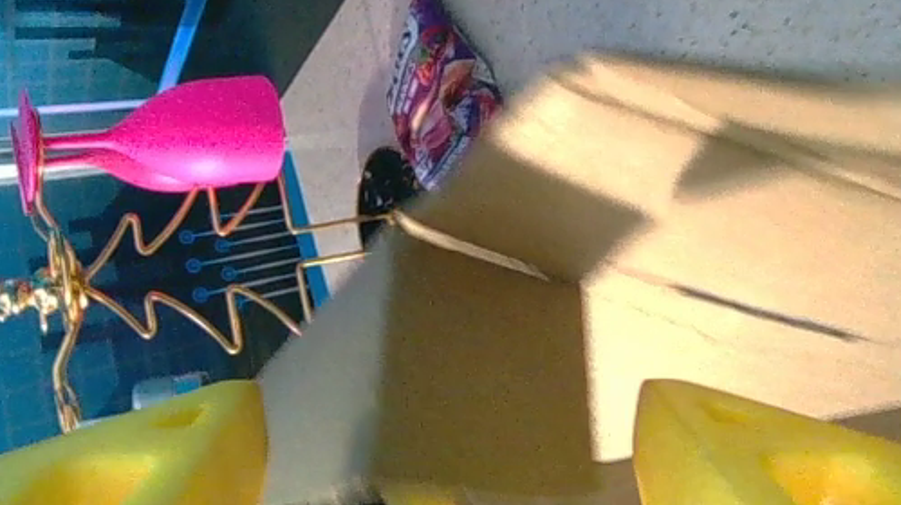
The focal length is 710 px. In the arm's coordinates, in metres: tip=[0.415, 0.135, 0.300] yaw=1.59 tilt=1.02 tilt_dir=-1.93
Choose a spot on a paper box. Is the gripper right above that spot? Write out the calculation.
Paper box: pixel (538, 264)
Going straight down, the gripper lands at: (450, 417)
Offset right in the image ≈ -0.007 m (as if seen from straight overhead; perspective puts the point's pixel right of the landing spot)
Offset up in the image ≈ 0.015 m
Image right, in the arm's axes = (cos(yaw), sin(yaw)) = (cos(1.59), sin(1.59)) = (-0.019, 1.000)
Image up, in the arm's axes = (-sin(yaw), cos(yaw)) = (-1.000, -0.019)
Move = offset right * image right + offset up * image up = -0.007 * (-0.019, 1.000) + 0.015 * (-1.000, -0.019) = (-0.015, -0.007) m
Target = tip + move = (0.415, 0.135) + (-0.015, -0.007) = (0.400, 0.128) m
Distance to move = sqrt((-0.015)^2 + (-0.007)^2) = 0.017 m
Lined up (within 0.02 m)? 0.017 < 0.02, so yes
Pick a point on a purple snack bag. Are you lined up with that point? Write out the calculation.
Purple snack bag: pixel (443, 92)
Going straight down, the gripper lands at: (450, 417)
Offset right in the image ≈ -0.371 m
Offset up in the image ≈ 0.020 m
Image right, in the arm's axes = (cos(yaw), sin(yaw)) = (cos(1.59), sin(1.59)) = (-0.019, 1.000)
Image up, in the arm's axes = (-sin(yaw), cos(yaw)) = (-1.000, -0.019)
Move = offset right * image right + offset up * image up = -0.371 * (-0.019, 1.000) + 0.020 * (-1.000, -0.019) = (-0.013, -0.371) m
Target = tip + move = (0.415, 0.135) + (-0.013, -0.371) = (0.402, -0.236) m
Distance to move = sqrt((-0.013)^2 + (-0.371)^2) = 0.371 m
Lined up (within 0.02 m)? 0.371 >= 0.02, so no
